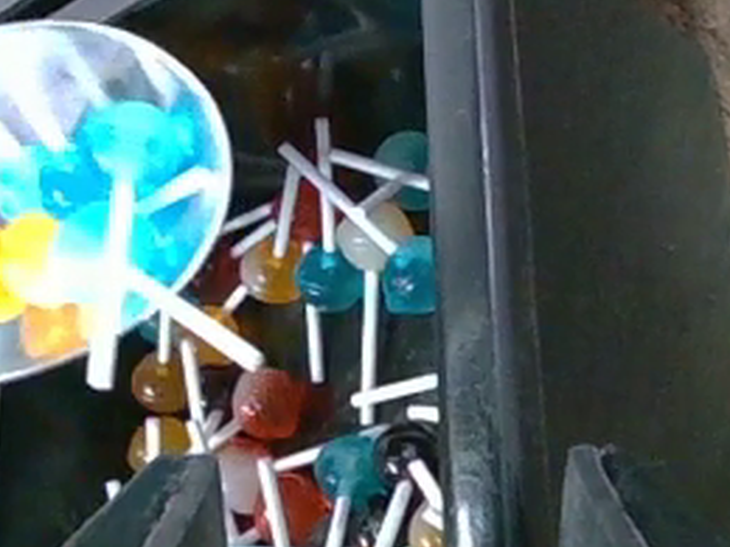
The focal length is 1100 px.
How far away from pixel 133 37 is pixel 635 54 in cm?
7.4

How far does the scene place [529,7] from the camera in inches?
5.03

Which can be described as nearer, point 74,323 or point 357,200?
point 74,323

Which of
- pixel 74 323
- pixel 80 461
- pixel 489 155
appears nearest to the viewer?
pixel 489 155

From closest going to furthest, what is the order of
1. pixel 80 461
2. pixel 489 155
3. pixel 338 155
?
pixel 489 155
pixel 338 155
pixel 80 461

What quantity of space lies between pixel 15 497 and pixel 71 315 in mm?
83

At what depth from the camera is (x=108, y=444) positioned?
0.834 ft

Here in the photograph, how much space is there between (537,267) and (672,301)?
0.038 metres

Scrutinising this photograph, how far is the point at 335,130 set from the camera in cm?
20.7

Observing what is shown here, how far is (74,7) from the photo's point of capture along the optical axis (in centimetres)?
17.8

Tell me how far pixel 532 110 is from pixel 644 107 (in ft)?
0.117

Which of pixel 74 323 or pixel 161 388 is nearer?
pixel 74 323

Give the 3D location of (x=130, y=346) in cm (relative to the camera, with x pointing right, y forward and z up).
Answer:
(-5.5, 26.1, -1.6)

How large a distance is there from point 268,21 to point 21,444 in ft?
0.393

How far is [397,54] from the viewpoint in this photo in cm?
17.8

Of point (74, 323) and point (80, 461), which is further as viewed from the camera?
point (80, 461)

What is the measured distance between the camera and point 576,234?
4.97 inches

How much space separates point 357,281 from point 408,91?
45 millimetres

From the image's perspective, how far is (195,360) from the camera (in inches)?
9.02

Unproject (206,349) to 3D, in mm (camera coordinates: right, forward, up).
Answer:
(-34, 241, -16)

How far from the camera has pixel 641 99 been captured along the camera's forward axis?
152mm

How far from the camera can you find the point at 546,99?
0.414ft

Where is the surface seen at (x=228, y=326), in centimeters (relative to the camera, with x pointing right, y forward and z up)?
(-3.0, 24.7, -1.1)
